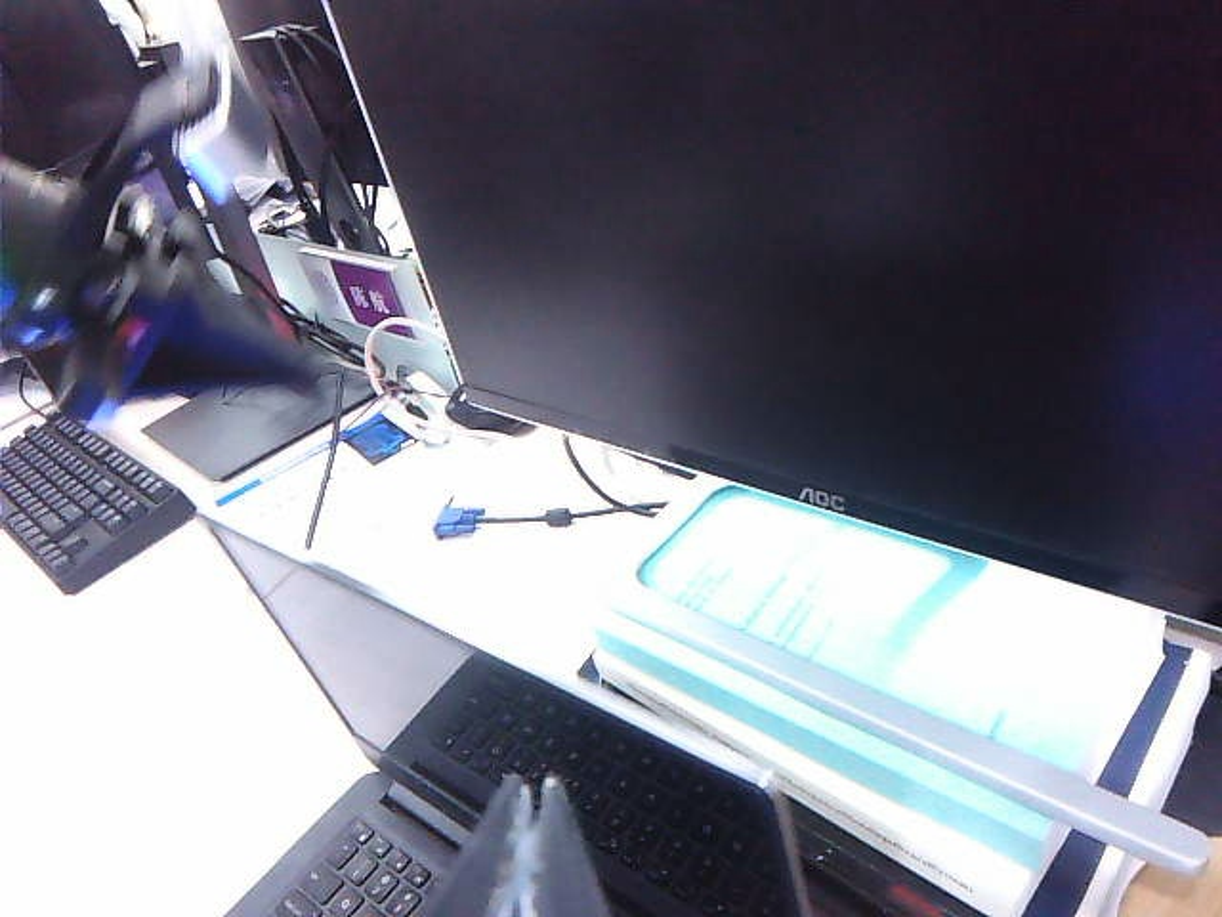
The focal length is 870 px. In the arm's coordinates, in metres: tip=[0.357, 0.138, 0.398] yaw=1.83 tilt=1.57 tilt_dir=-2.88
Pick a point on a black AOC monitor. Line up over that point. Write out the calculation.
Black AOC monitor: at (802, 251)
Where the gripper would land: below the image
Error right in the image ≈ 0.067 m
Error up in the image ≈ 0.268 m
Image right, in the arm's axes = (cos(yaw), sin(yaw)) = (cos(1.83), sin(1.83)) = (-0.256, 0.967)
Image up, in the arm's axes = (-sin(yaw), cos(yaw)) = (-0.967, -0.256)
Move = error right × image right + error up × image up = 0.067 × (-0.256, 0.967) + 0.268 × (-0.967, -0.256) = (-0.276, -0.004) m
New position = tip + move = (0.357, 0.138) + (-0.276, -0.004) = (0.081, 0.134) m
Distance to move = √((-0.276)² + (-0.004)²) = 0.276 m
Already lined up (within 0.02 m)? 0.276 ≥ 0.02, so no
